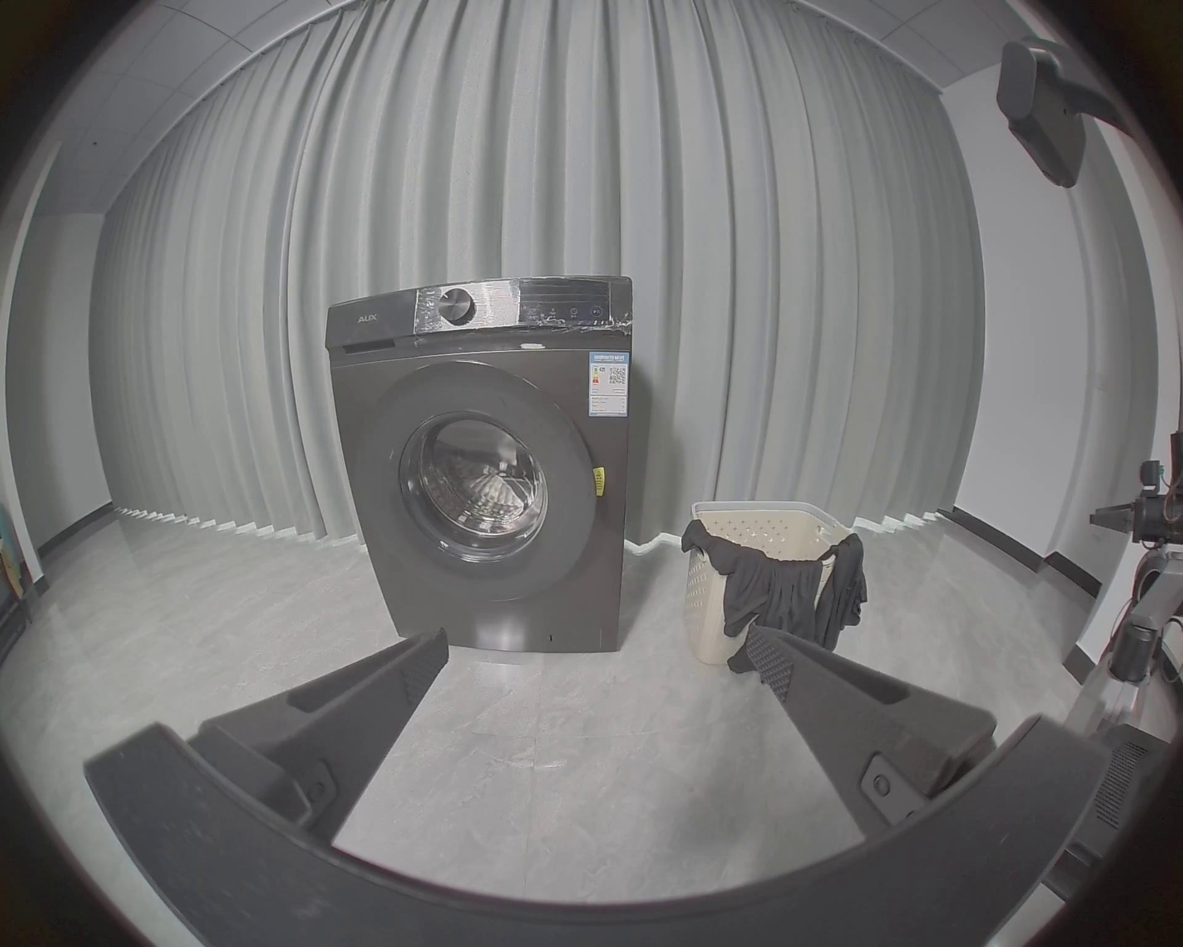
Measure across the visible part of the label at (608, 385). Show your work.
Real span ≈ 11.1 cm
Opposite edges: (608, 416), (609, 351)
Span in the image = √((609 − 608)² + (416 − 351)²) = 65 px
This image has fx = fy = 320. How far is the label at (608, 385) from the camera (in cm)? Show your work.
Distance from the camera = focal length × real span / span in the image = 320 × 11.1 / 65 = 54.6 cm
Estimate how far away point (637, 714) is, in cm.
59.2
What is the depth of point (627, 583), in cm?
104.8
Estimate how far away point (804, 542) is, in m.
0.80
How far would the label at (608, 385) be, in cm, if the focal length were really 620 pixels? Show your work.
Distance from the camera = focal length × real span / span in the image = 620 × 11.1 / 65 = 105.9 cm
